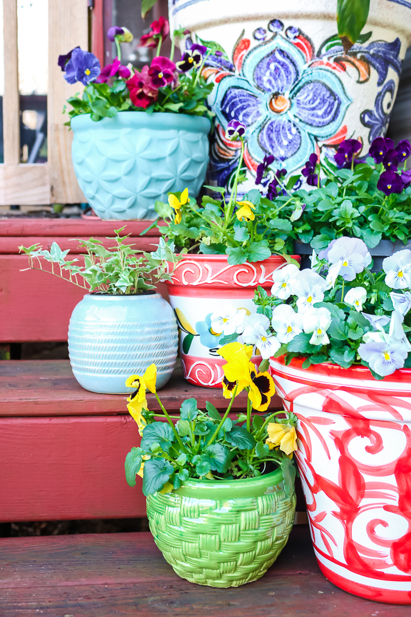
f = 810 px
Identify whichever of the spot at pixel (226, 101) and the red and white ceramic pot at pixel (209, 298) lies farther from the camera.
The spot at pixel (226, 101).
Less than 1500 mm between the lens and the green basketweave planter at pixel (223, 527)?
Yes.
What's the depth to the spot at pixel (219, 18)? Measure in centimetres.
124.7 cm.
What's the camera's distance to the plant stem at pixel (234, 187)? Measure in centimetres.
110.0 cm.
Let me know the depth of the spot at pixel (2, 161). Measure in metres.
1.606 m.
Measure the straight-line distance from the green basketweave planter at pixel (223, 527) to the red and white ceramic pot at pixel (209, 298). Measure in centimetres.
31.4 cm.
